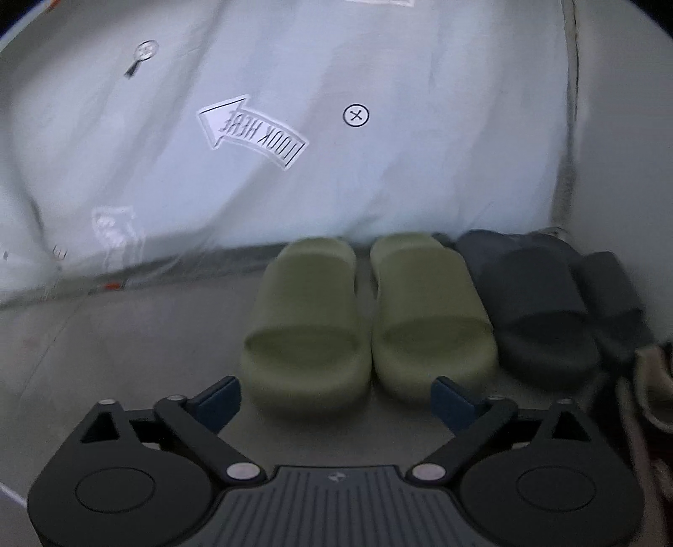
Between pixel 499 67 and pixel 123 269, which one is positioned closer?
pixel 499 67

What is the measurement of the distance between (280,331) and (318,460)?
0.349 ft

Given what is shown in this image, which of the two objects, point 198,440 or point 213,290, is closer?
point 198,440

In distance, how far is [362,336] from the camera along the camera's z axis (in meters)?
0.252

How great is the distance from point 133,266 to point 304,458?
1.371ft

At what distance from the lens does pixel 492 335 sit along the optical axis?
9.85 inches

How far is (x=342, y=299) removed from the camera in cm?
26.2

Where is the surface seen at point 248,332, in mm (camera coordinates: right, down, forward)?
(-74, 23, 267)

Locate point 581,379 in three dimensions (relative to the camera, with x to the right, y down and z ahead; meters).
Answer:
(0.228, 0.067, 0.213)

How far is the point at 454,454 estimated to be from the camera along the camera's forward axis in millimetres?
62

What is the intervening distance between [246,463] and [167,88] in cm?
41.2

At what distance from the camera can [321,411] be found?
0.240m

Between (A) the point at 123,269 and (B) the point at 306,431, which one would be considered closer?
(B) the point at 306,431

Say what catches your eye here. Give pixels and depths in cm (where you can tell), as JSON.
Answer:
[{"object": "beige shoe", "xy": [656, 391]}, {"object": "white sheet", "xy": [379, 177], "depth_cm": 37.6}]

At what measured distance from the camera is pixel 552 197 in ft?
1.257

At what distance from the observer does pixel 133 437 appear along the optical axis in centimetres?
6.3

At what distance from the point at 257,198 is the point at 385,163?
0.567 ft

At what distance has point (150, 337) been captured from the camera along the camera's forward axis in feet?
1.086
